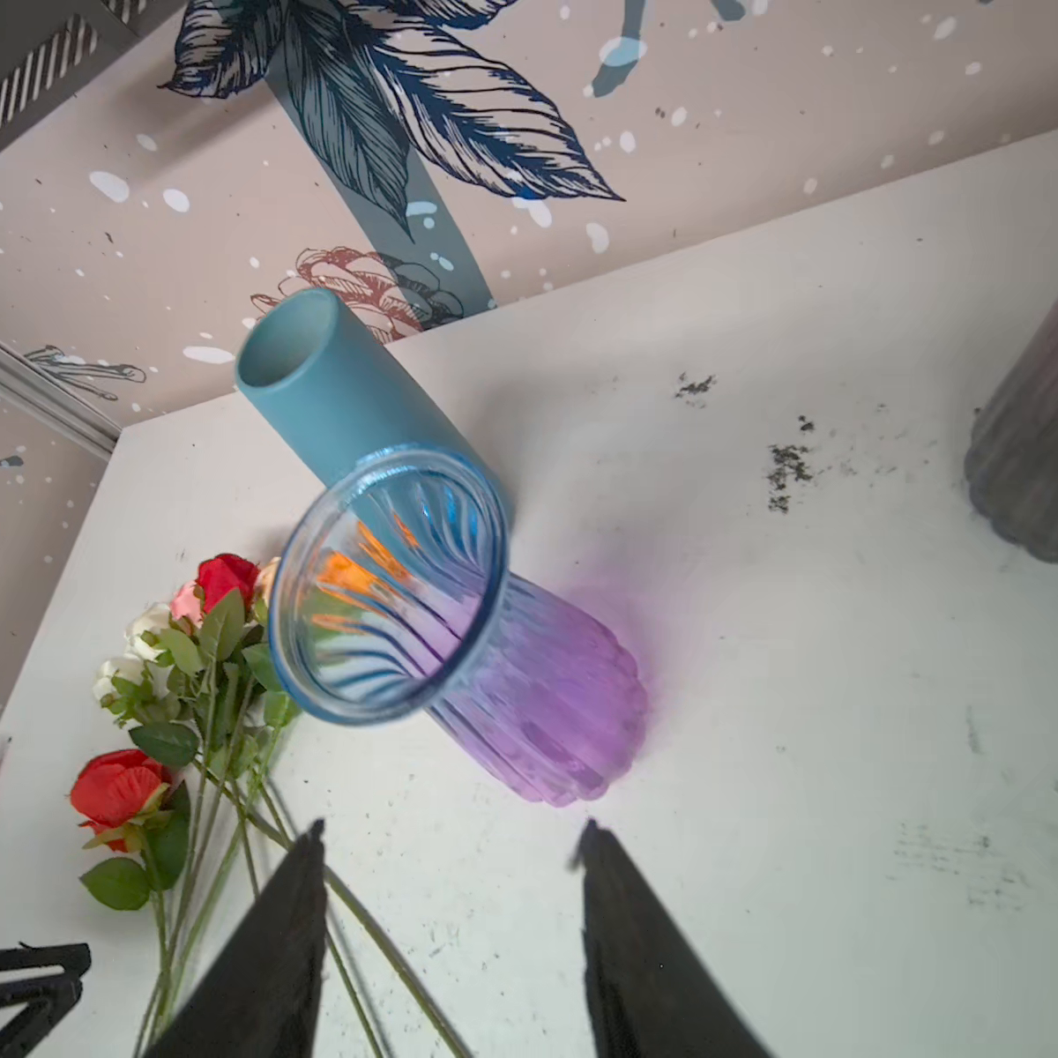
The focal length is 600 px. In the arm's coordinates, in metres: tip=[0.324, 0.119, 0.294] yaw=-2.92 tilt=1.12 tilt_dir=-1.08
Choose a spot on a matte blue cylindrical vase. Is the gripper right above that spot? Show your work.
Matte blue cylindrical vase: pixel (319, 376)
Going straight down, the gripper lands at: (719, 906)
Error right in the image ≈ -0.111 m
Error up in the image ≈ 0.216 m
Image right, in the arm's axes = (cos(yaw), sin(yaw)) = (cos(-2.92), sin(-2.92)) = (-0.976, -0.220)
Image up, in the arm's axes = (-sin(yaw), cos(yaw)) = (0.220, -0.976)
Move = error right × image right + error up × image up = -0.111 × (-0.976, -0.220) + 0.216 × (0.220, -0.976) = (0.156, -0.186) m
Target = tip + move = (0.324, 0.119) + (0.156, -0.186) = (0.480, -0.067) m
Distance to move = √(0.156² + (-0.186)²) = 0.243 m
Lined up (within 0.02 m)? 0.243 ≥ 0.02, so no
